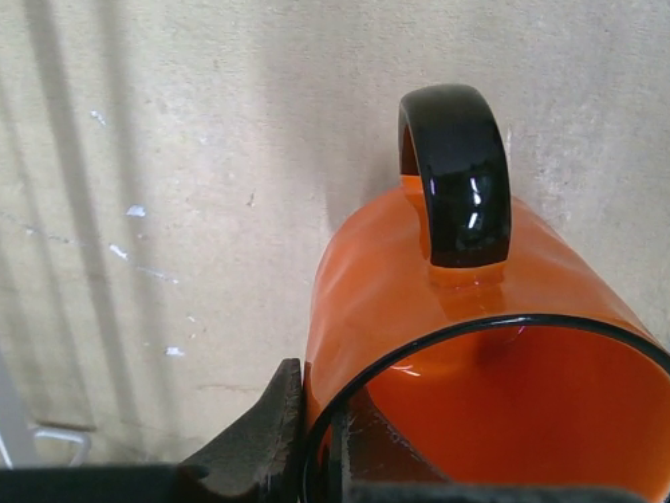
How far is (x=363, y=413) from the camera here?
0.099 metres

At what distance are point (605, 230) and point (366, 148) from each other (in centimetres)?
9.8

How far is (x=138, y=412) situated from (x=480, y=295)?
0.222 m

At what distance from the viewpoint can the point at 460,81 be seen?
0.176m

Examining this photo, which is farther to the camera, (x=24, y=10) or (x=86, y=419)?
(x=86, y=419)

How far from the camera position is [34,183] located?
0.206 m

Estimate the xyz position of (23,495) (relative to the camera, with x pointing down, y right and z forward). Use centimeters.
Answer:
(1.5, -1.9, 3.2)

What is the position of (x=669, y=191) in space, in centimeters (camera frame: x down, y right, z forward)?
(-2.2, 12.4, 18.9)

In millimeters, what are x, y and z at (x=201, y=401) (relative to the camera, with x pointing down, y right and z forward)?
(75, -67, 259)

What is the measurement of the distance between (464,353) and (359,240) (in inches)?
2.81

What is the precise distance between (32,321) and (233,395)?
98 mm

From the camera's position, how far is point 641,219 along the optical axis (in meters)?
0.195

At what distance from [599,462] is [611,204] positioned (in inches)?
4.01

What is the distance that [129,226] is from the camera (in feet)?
0.697

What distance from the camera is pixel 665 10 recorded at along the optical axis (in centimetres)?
16.2

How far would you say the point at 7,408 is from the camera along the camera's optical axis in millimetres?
195

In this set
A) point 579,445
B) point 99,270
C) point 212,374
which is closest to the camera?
point 579,445

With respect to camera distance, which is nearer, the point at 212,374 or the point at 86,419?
the point at 212,374

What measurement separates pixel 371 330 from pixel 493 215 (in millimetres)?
33

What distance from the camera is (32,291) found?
0.761ft

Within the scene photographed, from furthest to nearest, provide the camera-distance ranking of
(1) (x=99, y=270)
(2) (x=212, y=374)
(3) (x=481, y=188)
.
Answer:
(2) (x=212, y=374) → (1) (x=99, y=270) → (3) (x=481, y=188)

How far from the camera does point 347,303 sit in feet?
0.394

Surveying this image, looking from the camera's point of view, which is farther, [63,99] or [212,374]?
[212,374]
